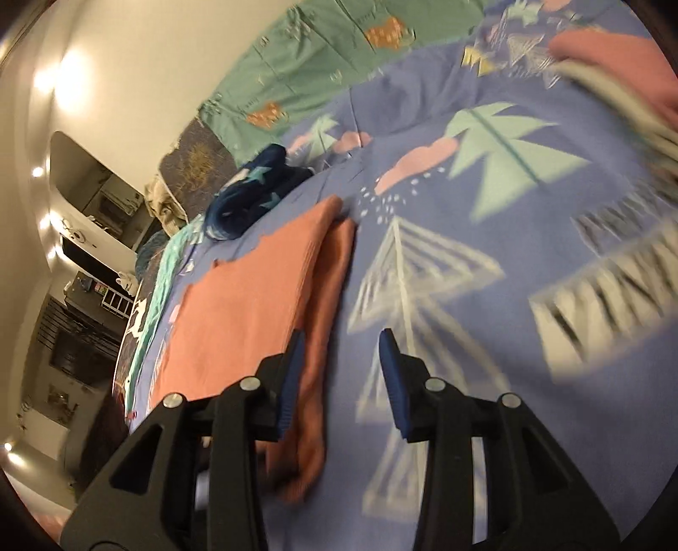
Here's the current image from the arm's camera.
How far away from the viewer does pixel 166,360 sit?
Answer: roughly 36 cm
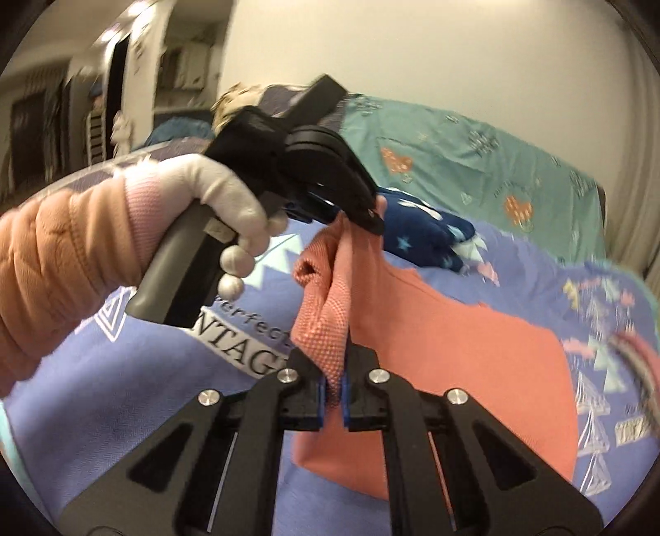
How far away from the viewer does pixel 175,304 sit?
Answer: roughly 12 cm
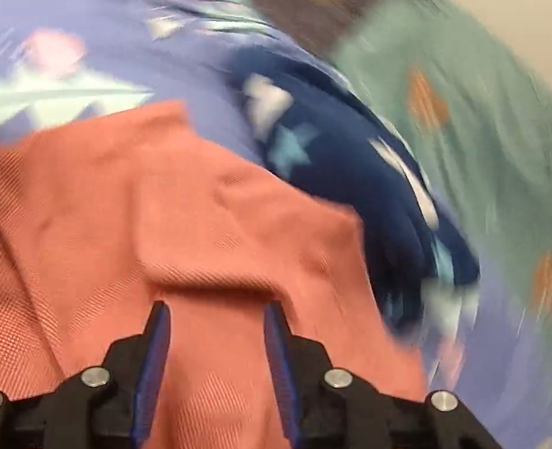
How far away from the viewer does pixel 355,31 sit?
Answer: roughly 88 cm
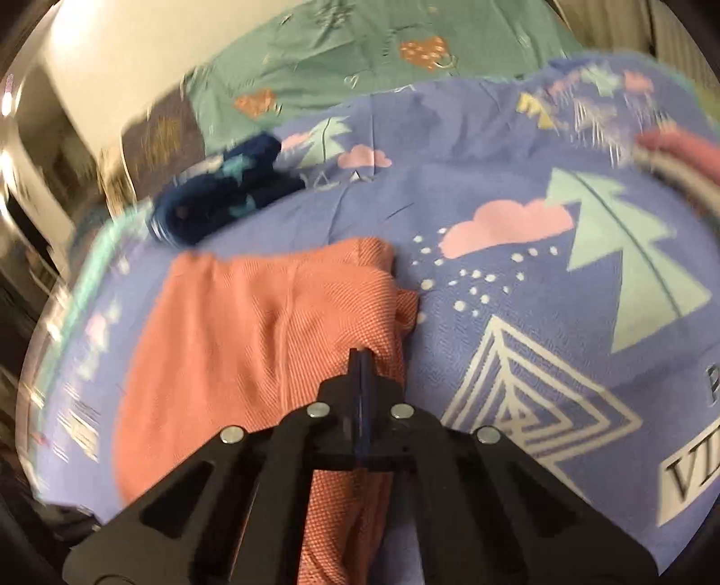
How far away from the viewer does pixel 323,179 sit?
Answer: roughly 41 cm
